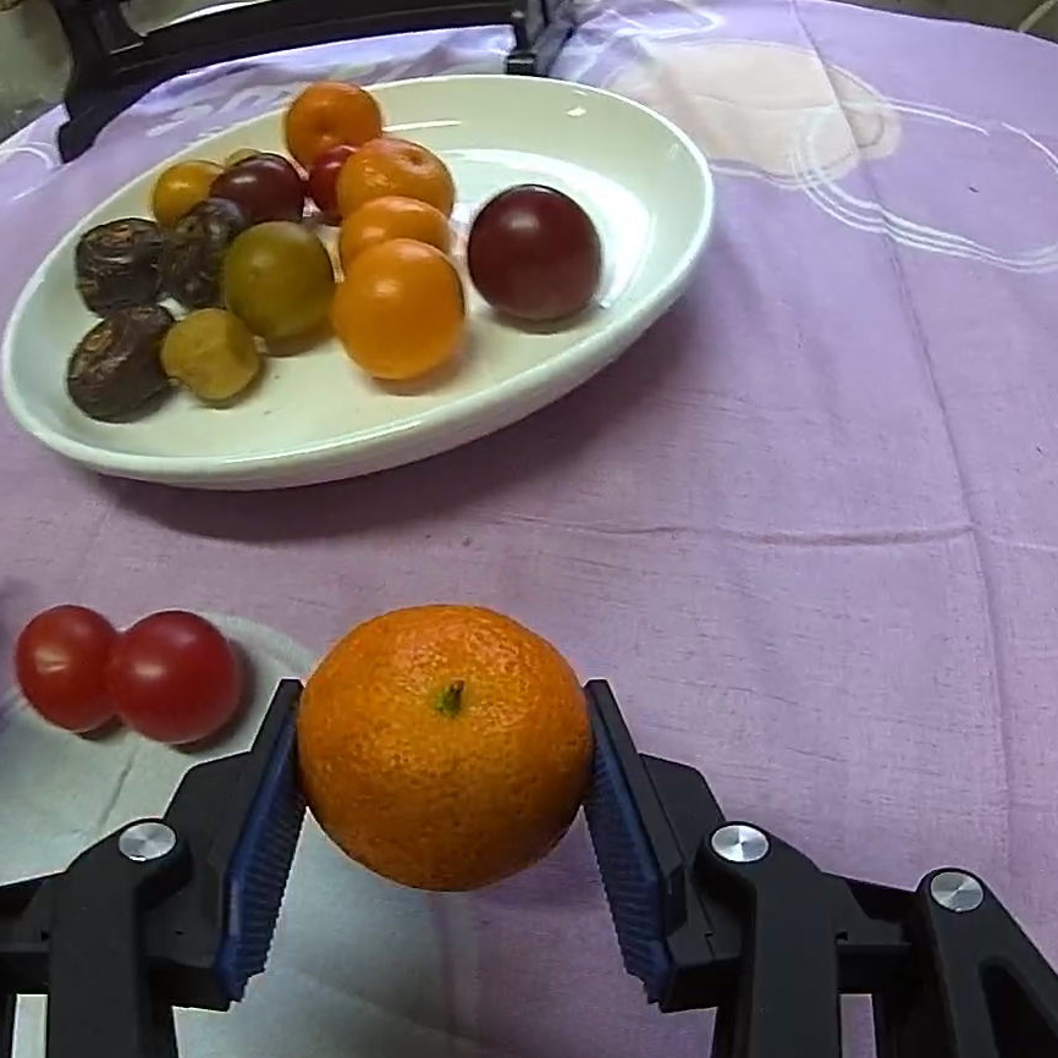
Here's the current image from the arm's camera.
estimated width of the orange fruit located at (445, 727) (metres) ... 0.041
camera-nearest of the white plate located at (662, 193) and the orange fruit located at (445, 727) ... orange fruit
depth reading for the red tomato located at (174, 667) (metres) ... 0.149
